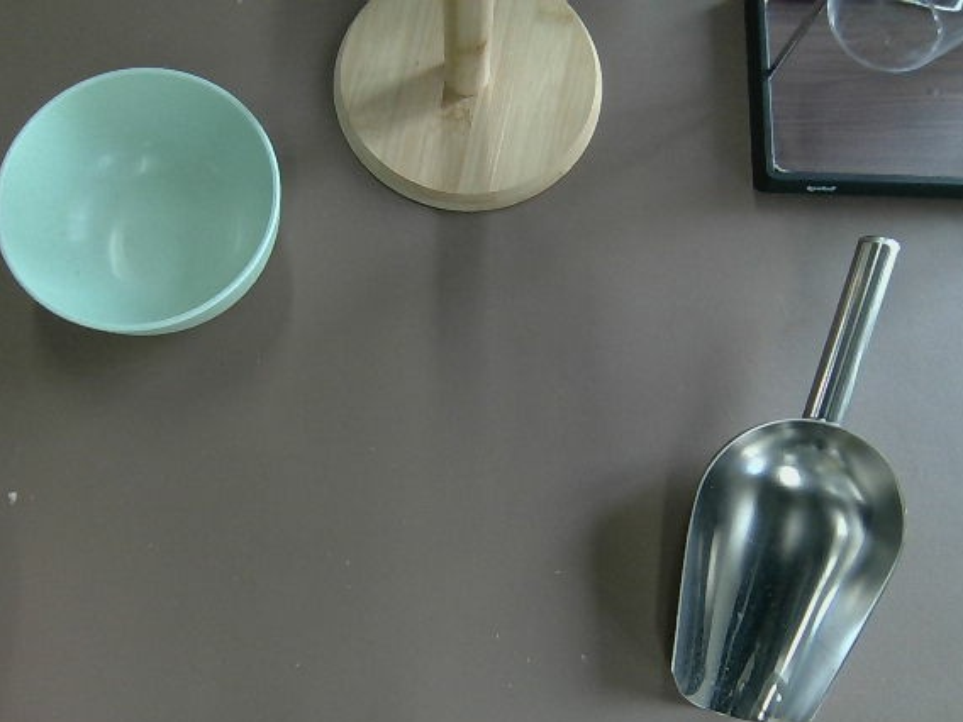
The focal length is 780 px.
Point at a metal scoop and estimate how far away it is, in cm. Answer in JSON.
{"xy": [796, 524], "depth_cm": 38.0}
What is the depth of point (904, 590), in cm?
39.6
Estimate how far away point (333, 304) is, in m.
0.42
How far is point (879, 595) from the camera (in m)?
0.37
